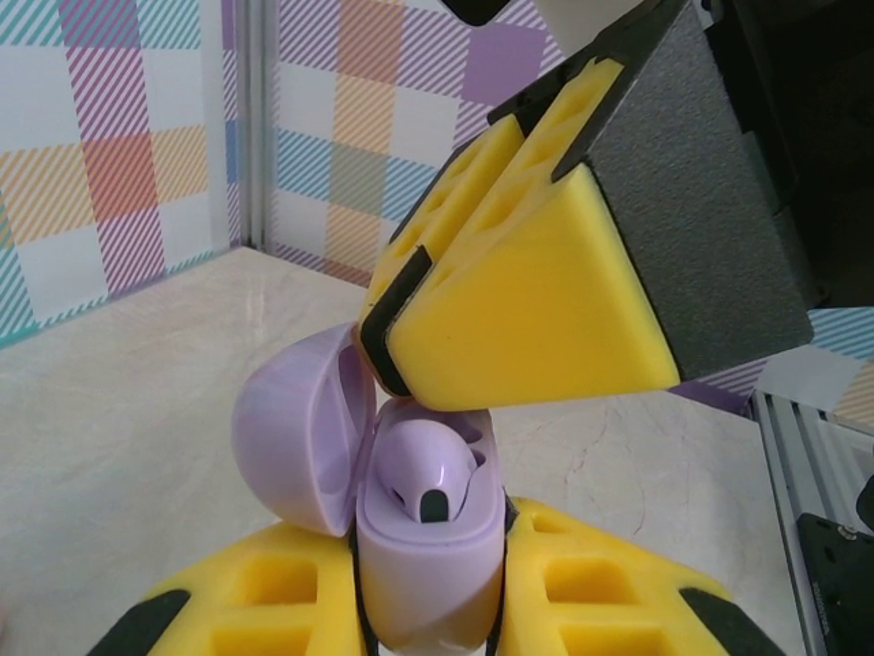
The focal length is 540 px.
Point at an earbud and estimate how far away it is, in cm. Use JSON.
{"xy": [426, 465], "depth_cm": 6.7}
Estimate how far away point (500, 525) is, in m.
0.066
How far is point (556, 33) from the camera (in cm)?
13.7
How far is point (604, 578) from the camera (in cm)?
6.6
